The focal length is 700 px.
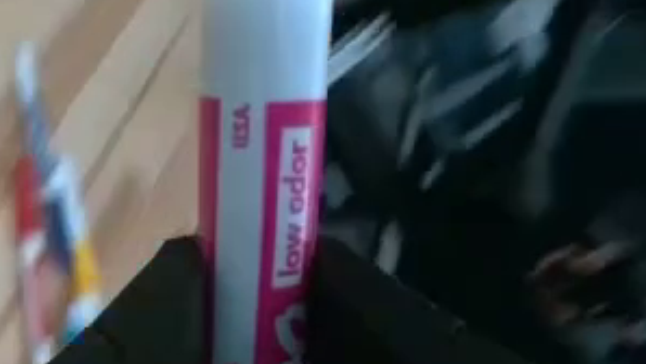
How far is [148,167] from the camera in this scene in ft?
1.60

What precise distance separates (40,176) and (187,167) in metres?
0.14

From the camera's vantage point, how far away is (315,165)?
3.77 inches

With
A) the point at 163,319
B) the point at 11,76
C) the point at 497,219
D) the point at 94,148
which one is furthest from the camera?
the point at 497,219

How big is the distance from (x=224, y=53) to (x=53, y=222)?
0.35 m

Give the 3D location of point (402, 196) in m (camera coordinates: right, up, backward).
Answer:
(0.082, -0.015, -0.797)

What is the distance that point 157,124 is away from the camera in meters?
0.50

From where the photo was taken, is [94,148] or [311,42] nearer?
[311,42]

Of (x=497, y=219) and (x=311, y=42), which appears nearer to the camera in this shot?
(x=311, y=42)

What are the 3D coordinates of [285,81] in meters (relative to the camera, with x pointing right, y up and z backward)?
(-0.005, 0.013, -0.090)

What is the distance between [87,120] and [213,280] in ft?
1.25

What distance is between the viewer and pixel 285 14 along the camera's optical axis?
0.289 feet

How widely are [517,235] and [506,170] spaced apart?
2.81 inches

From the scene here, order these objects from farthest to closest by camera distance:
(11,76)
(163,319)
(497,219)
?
1. (497,219)
2. (11,76)
3. (163,319)

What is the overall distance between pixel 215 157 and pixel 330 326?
2.6cm

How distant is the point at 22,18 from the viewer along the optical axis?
0.41 metres

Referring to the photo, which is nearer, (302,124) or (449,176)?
(302,124)

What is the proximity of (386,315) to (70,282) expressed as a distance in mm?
368

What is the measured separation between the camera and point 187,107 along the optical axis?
53.7 centimetres

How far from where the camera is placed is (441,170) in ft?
2.62

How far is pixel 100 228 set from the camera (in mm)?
438

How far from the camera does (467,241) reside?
0.81 meters

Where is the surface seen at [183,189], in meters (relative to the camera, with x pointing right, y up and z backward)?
(-0.105, -0.006, -0.515)
